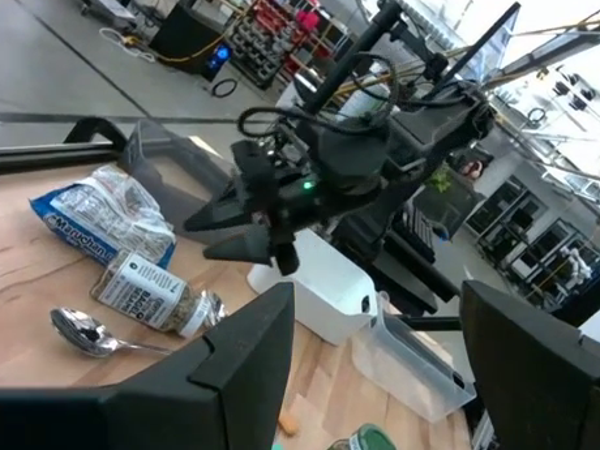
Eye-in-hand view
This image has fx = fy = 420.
* **tool tip to the barcode label at (142, 292):** 0.36 m
